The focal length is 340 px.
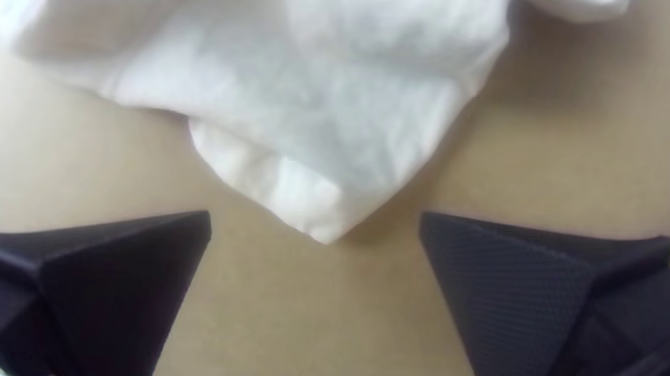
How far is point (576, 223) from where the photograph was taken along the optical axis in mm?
164

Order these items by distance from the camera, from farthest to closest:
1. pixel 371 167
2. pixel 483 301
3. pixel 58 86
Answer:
pixel 58 86
pixel 371 167
pixel 483 301

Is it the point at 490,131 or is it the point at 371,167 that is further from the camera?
the point at 490,131

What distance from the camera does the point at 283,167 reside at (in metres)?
0.149

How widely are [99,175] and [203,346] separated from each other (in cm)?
11.2

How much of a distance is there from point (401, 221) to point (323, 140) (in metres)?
0.058

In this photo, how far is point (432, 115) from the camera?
0.128 metres

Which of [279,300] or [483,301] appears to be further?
[279,300]

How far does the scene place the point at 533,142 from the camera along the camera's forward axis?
0.531 feet

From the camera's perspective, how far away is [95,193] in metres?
0.160

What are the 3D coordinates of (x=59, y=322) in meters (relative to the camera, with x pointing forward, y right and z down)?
(0.042, -0.047, 0.027)

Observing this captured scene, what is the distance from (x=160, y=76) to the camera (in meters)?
0.148

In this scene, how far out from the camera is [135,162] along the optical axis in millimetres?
160

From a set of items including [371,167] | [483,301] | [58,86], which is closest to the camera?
[483,301]

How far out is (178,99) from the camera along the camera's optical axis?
0.146 metres

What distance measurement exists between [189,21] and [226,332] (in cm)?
16.4

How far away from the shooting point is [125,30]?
0.474ft

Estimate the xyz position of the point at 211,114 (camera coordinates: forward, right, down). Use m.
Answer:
(0.145, -0.056, -0.032)

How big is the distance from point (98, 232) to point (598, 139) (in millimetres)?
238

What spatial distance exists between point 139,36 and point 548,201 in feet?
0.796

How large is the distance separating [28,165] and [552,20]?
1.151 ft

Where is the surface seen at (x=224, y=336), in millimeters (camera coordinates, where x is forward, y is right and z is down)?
(164, -57, 82)

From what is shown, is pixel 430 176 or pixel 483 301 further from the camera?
pixel 430 176
